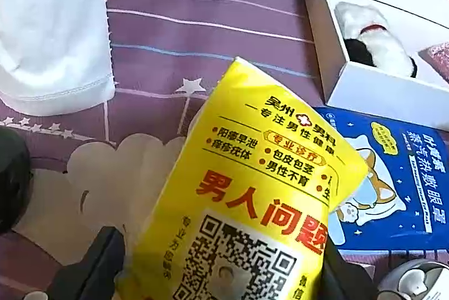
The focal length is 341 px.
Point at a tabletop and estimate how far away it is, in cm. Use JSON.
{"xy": [147, 43], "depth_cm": 23.2}
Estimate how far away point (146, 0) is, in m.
0.27
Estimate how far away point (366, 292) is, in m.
0.08
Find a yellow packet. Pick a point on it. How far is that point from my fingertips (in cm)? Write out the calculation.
Where the fingertips would meet: at (211, 232), depth ~ 13.1 cm
Yellow packet: at (242, 232), depth ~ 9.3 cm
Ahead = object depth - fingertip depth = 9.3 - 13.1 = -3.8 cm
Right of the fingertips ~ 0.9 cm
Down from the fingertips ~ -1.0 cm
Straight-line distance = sqrt(ahead**2 + right**2 + down**2) = sqrt((-3.8)**2 + 0.9**2 + (-1.0)**2) = 4.0 cm
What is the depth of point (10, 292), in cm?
12.3
